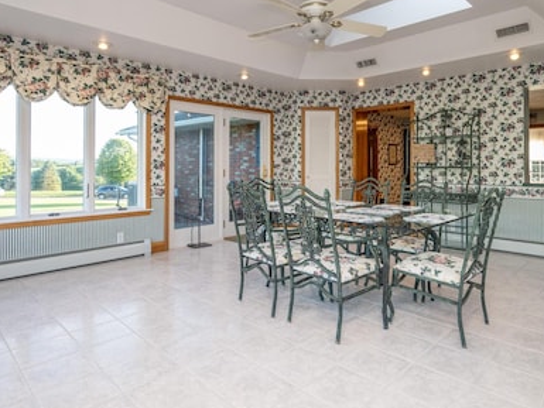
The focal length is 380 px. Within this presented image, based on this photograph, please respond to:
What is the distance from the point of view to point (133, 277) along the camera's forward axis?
4.23 meters

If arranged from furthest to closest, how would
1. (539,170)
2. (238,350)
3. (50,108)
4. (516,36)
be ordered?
1. (539,170)
2. (50,108)
3. (516,36)
4. (238,350)

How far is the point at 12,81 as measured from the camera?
13.4 ft

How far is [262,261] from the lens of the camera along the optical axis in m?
3.28

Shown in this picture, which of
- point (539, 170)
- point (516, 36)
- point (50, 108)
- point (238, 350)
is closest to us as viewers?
point (238, 350)

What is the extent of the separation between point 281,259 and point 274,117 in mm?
3970

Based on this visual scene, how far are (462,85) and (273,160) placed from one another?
326 cm

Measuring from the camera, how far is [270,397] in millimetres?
2042

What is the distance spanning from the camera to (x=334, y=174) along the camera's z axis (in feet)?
21.1

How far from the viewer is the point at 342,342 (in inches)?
102

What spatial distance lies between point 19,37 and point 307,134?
13.4 ft

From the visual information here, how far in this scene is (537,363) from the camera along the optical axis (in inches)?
87.5

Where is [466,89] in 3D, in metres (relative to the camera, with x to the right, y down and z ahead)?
(2.82, -1.65, 5.09)

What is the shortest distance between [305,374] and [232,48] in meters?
3.83

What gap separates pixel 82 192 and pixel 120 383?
10.5 feet

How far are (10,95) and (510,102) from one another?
19.9 ft

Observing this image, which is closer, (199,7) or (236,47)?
(199,7)

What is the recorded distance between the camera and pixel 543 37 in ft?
11.9

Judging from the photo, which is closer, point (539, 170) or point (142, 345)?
point (142, 345)

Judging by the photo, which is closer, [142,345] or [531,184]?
[142,345]

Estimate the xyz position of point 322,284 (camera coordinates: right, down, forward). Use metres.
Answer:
(0.43, 0.64, 3.13)

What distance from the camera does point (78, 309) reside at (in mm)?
3336

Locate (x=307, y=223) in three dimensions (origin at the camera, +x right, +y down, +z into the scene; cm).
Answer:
(27, 13, 277)
